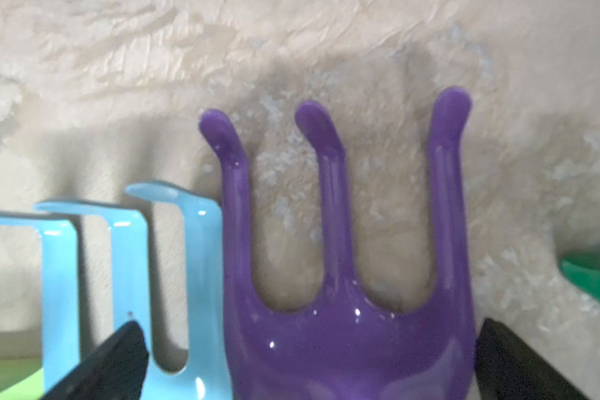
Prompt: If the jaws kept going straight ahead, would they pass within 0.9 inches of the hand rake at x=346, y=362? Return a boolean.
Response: True

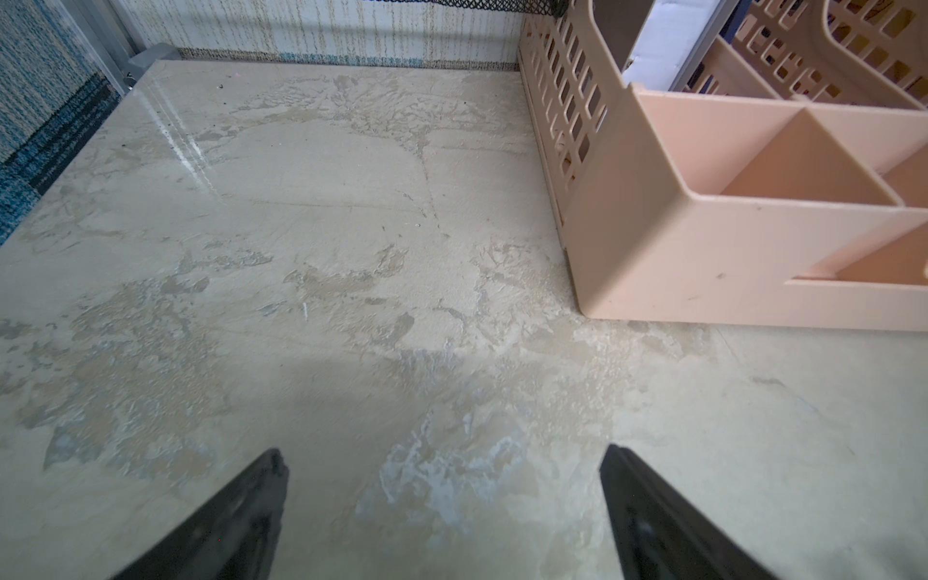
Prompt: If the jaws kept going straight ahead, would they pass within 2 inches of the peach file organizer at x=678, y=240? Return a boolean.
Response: False

